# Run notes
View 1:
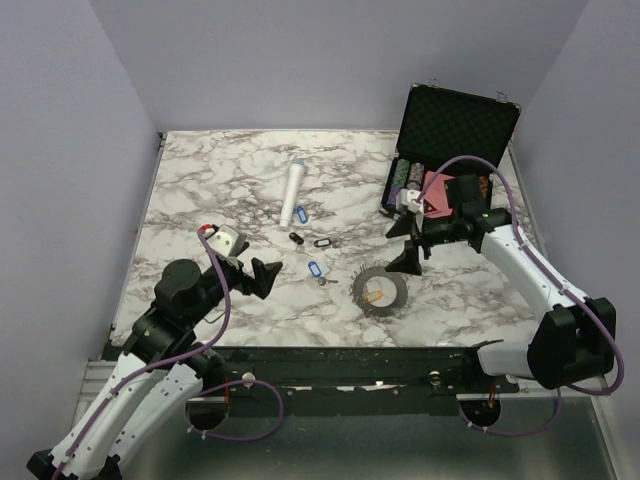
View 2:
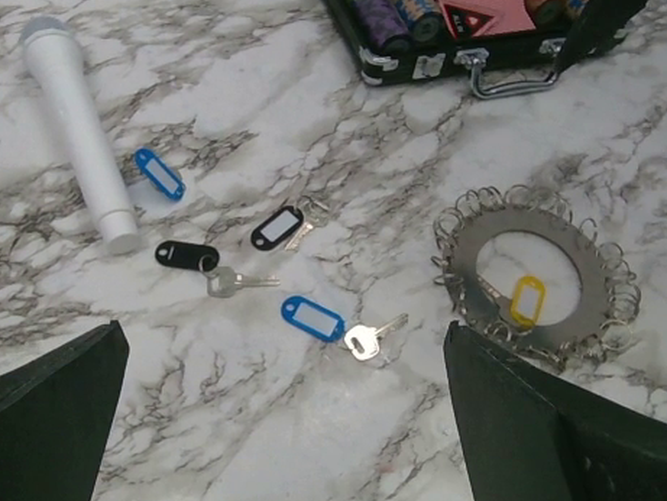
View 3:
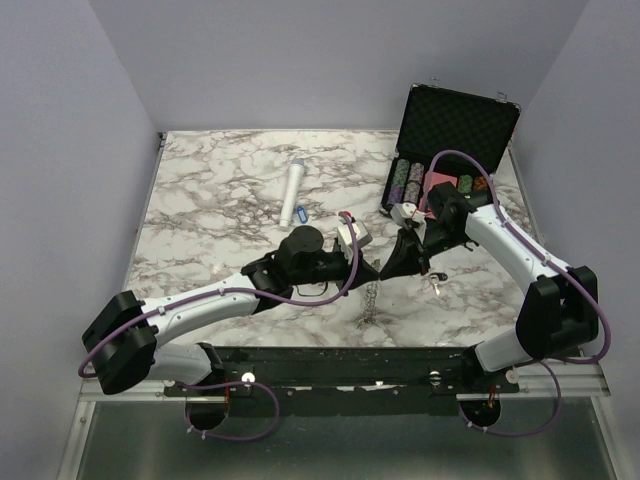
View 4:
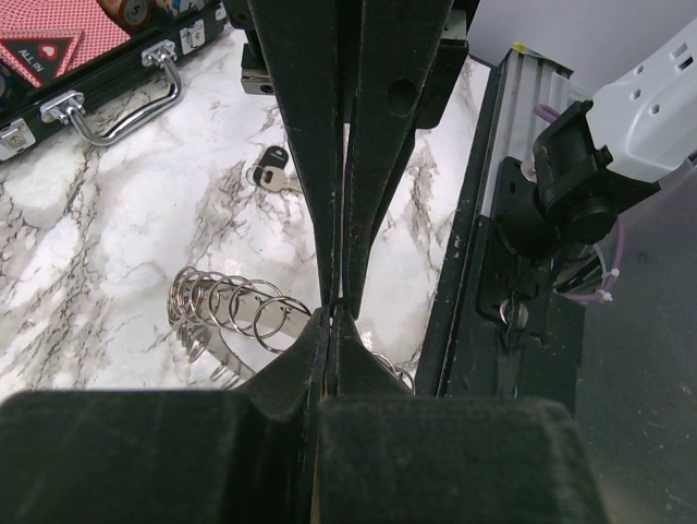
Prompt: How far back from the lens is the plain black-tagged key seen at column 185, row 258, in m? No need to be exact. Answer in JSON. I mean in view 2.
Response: {"result_m": 0.42}

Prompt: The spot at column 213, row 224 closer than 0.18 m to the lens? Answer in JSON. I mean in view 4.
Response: {"result": false}

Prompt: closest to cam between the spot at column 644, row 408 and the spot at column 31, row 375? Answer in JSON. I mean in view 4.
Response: {"result": "spot at column 31, row 375"}

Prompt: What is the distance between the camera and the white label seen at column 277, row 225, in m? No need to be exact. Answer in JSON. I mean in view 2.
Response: {"result_m": 0.45}

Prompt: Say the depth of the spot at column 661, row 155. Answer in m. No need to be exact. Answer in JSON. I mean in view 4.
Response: {"result_m": 0.28}

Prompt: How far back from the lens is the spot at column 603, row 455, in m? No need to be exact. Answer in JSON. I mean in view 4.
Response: {"result_m": 0.36}

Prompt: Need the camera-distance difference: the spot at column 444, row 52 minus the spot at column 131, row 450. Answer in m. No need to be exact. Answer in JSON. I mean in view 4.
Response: {"result_m": 0.10}

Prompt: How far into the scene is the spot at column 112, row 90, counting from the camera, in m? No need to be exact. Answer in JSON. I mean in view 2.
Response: {"result_m": 0.50}

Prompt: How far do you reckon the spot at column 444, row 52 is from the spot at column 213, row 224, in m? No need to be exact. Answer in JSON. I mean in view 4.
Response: {"result_m": 0.27}

